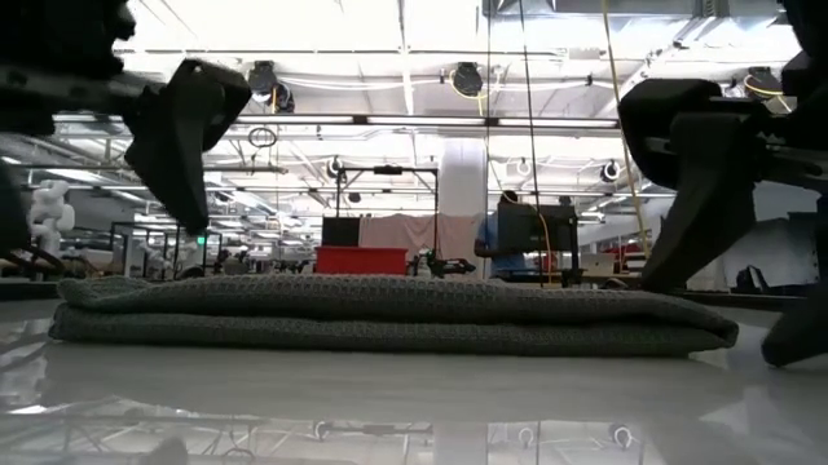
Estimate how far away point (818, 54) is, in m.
0.154
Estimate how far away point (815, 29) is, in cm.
14.6
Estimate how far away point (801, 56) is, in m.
0.164
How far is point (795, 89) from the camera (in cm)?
16.4
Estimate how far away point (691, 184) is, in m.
0.171
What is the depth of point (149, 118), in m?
0.208
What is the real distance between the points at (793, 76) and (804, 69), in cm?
0.4
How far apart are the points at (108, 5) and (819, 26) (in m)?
0.280
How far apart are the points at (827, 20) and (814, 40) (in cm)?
1.1
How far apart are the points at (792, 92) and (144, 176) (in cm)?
28.6
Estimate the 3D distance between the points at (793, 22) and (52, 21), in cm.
28.7
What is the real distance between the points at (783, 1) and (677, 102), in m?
0.052
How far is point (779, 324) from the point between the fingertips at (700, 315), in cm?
2.3
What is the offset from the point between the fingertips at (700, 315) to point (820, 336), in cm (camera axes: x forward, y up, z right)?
-2.2, -0.2, 2.0
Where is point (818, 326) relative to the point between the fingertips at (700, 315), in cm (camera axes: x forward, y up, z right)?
-2.5, 0.2, 1.7
